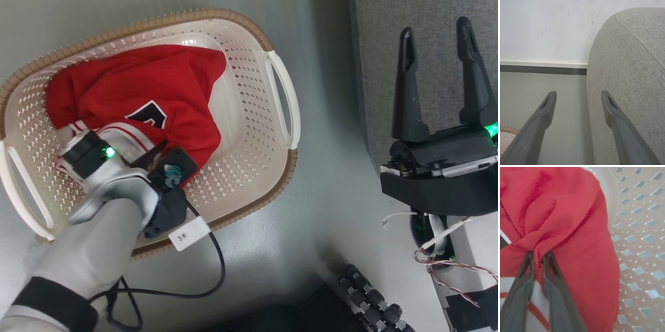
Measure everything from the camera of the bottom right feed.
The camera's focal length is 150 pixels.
Of the surface at (645, 235) and the surface at (622, 204), the one in front from the camera's view is the surface at (645, 235).
Measured in 3D, the distance from the surface at (661, 210) to the surface at (648, 291) is 5.3 cm.
The z-distance from the camera to the surface at (661, 210) is 11.5 cm.
The picture puts the surface at (648, 291) at a depth of 10.6 cm.
Measured in 3D, the distance from the surface at (637, 309) to the surface at (651, 225) is 5.6 cm.
The camera is separated from the surface at (637, 309) by 10.7 cm.
